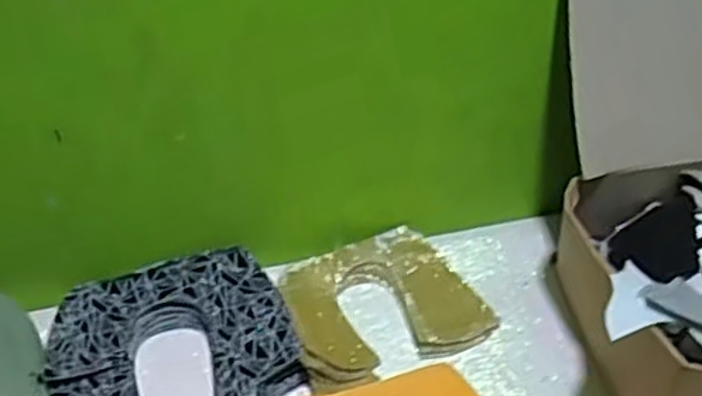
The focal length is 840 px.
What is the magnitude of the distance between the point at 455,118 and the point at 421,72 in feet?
0.16

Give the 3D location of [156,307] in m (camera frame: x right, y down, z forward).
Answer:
(-0.158, 0.088, 0.674)

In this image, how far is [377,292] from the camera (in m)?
0.71

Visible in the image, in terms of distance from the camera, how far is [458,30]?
2.253 ft

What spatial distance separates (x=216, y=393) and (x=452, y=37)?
13.28 inches

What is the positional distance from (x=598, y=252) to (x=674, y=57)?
0.17 m

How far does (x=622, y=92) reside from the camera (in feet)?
2.09

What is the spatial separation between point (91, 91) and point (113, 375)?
214 mm

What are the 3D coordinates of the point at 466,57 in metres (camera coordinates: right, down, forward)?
(0.095, -0.115, 0.695)

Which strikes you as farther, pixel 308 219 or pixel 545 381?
pixel 308 219

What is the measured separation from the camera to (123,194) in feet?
2.17

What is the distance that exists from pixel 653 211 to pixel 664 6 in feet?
0.51

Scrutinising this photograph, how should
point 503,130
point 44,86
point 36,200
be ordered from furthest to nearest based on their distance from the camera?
point 503,130, point 36,200, point 44,86

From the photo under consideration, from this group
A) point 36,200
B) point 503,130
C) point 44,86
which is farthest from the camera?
point 503,130

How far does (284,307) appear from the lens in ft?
2.19

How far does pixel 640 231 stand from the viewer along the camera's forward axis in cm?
62.4

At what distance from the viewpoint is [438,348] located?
2.193ft

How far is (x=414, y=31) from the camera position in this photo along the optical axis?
2.250 ft

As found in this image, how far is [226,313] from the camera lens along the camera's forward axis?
66.7cm

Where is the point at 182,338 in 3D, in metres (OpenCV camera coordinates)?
(-0.138, 0.115, 0.684)

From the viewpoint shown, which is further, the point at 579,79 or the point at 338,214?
the point at 338,214

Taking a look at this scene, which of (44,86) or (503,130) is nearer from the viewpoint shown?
(44,86)

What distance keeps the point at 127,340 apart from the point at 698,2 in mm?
506
